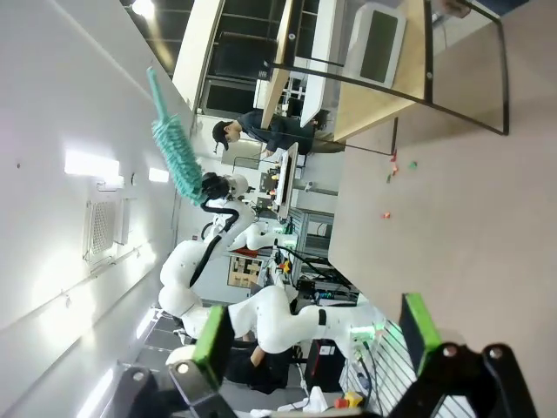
The spot at pixel (240,375) — depth, in meters? Tell me briefly.
Answer:
That's 2.72 m.
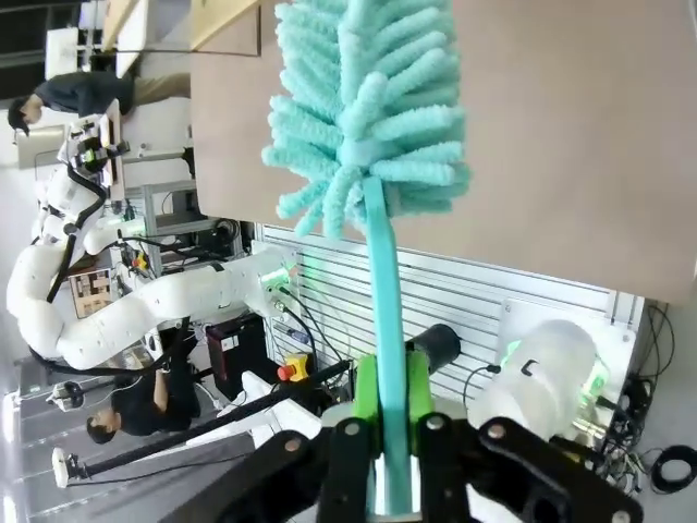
The spot at pixel (254,330) — depth, in meters? Tell me briefly.
Answer:
That's 2.37 m.
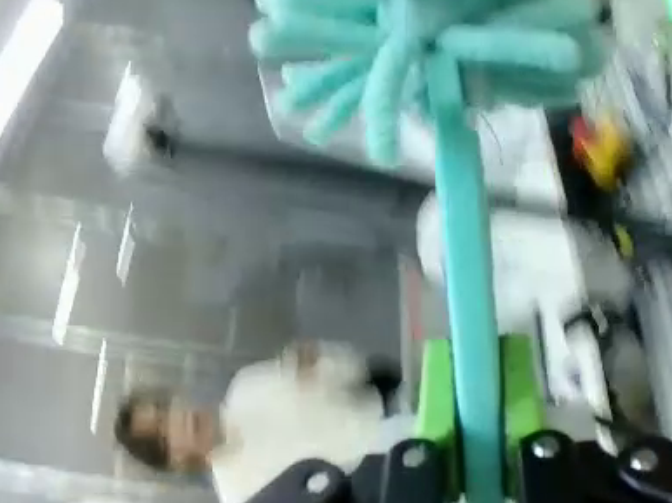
The spot at pixel (260,162) — depth, in meters? Tell me briefly.
Answer:
That's 0.53 m.
